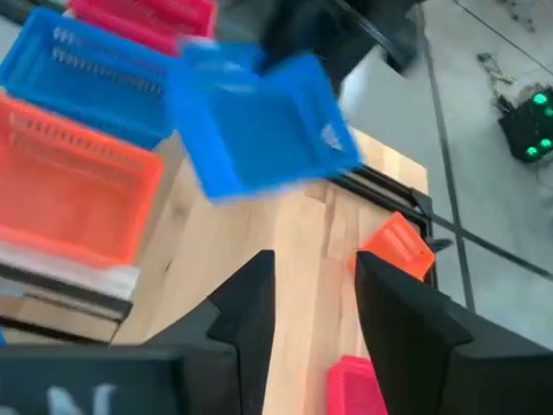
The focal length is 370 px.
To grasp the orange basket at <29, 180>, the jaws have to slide left.
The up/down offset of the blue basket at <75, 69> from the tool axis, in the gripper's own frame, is 5.4 cm up.
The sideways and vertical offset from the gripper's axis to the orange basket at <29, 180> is 23.3 cm to the left and 3.9 cm down.
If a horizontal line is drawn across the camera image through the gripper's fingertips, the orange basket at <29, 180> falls above it.
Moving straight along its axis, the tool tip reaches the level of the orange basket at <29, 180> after 22.1 cm.
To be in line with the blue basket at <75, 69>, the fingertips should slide 22.5 cm to the left.
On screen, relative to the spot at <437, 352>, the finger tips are higher.
